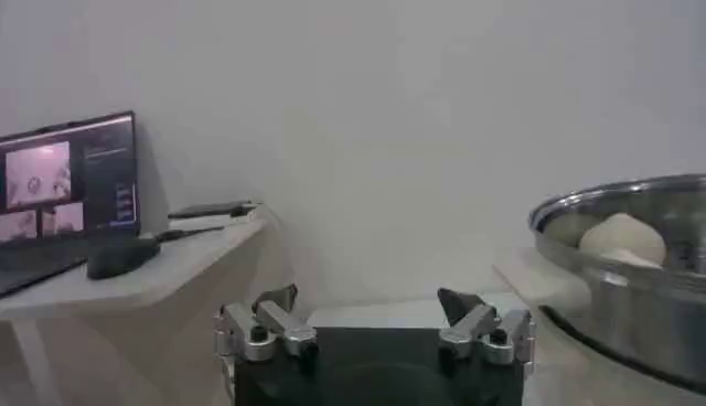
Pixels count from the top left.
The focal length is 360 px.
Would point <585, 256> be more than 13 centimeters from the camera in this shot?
Yes.
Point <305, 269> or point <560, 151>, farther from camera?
point <305, 269>
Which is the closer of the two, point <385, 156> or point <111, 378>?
point <385, 156>
